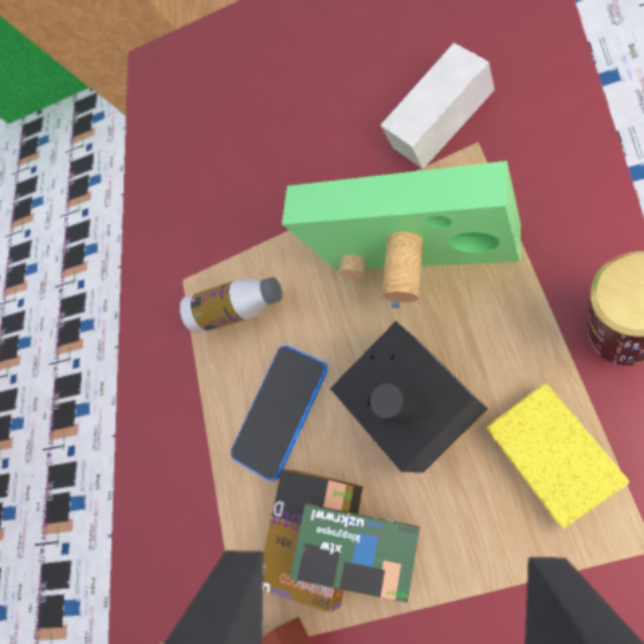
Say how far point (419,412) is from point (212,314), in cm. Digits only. 29.2
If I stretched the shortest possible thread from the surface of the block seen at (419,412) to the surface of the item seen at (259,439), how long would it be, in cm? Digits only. 4.8
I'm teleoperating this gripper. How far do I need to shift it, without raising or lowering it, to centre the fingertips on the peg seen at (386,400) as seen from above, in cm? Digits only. 12.6
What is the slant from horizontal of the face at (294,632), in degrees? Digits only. 90
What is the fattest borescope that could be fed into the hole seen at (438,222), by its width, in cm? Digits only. 2.4
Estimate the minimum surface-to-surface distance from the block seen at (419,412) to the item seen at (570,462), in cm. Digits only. 1.5
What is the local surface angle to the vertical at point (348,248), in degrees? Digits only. 1
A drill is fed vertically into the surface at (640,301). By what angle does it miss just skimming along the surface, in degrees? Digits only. 90
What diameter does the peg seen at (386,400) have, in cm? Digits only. 2.7
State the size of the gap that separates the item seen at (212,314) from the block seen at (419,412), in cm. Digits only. 14.8
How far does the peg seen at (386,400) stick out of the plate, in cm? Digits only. 5.9
